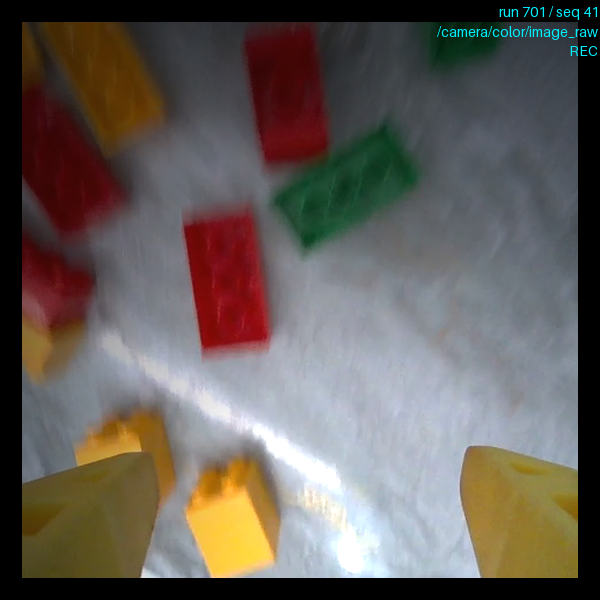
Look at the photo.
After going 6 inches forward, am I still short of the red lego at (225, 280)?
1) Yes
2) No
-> 2)
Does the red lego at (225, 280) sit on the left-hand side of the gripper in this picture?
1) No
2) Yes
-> 2)
